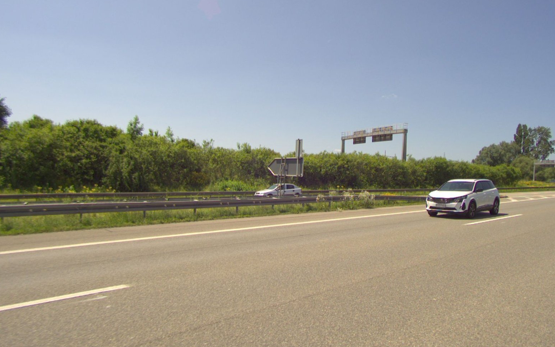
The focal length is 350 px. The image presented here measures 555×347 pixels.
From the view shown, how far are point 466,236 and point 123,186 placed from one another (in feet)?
88.9

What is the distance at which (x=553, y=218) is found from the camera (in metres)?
14.3

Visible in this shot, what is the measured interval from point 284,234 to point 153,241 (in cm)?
340

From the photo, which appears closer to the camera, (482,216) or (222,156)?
(482,216)

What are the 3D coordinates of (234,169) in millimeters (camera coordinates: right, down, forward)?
(-4379, -357, 36482)

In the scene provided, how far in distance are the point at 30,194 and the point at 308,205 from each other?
1834 centimetres

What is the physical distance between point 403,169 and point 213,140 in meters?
25.7

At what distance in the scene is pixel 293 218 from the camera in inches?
559

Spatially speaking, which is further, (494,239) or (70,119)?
(70,119)

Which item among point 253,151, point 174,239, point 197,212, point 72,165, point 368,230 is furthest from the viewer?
point 253,151

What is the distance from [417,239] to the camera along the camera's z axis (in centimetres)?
912

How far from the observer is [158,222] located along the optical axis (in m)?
12.0

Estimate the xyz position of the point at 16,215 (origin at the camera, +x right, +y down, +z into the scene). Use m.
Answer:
(-7.31, 1.14, 9.91)

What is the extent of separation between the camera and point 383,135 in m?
66.4

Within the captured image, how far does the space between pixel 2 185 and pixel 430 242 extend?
30.4m

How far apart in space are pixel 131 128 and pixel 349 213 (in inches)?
1017

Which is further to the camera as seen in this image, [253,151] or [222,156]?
[253,151]

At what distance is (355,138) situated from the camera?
2887 inches

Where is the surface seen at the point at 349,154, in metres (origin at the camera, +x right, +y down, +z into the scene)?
(8.90, -2.22, 44.09)

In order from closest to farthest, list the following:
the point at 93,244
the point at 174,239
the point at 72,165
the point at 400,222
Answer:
the point at 93,244 → the point at 174,239 → the point at 400,222 → the point at 72,165

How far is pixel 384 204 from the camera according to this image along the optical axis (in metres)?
21.1

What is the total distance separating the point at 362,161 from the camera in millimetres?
46012

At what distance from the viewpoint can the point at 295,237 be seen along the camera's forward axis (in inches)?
368
